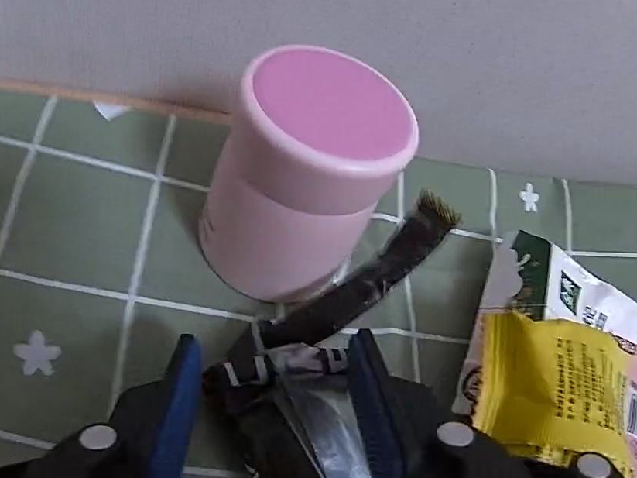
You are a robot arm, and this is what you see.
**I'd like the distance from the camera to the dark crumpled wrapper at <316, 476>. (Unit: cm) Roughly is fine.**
11 centimetres

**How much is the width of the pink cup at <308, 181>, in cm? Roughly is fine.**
4 centimetres

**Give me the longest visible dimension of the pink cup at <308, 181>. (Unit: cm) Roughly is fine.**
8 centimetres

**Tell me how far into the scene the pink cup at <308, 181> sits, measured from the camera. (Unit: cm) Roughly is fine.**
11 centimetres

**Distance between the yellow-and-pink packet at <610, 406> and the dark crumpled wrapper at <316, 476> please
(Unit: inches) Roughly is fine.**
4 inches

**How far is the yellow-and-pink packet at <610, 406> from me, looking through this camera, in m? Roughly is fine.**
0.11 metres

